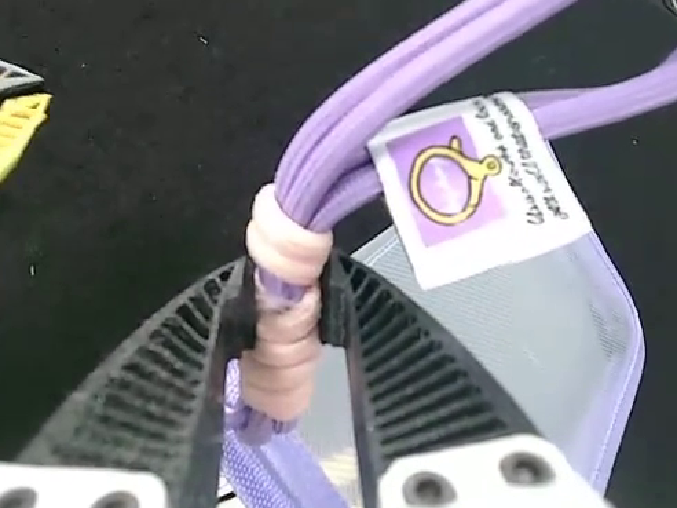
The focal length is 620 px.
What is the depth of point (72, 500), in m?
0.072
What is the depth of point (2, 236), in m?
0.266
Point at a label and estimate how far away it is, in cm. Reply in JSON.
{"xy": [480, 198], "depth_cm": 10.8}
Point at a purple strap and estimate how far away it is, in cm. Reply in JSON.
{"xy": [325, 178], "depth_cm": 11.3}
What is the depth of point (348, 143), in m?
0.109
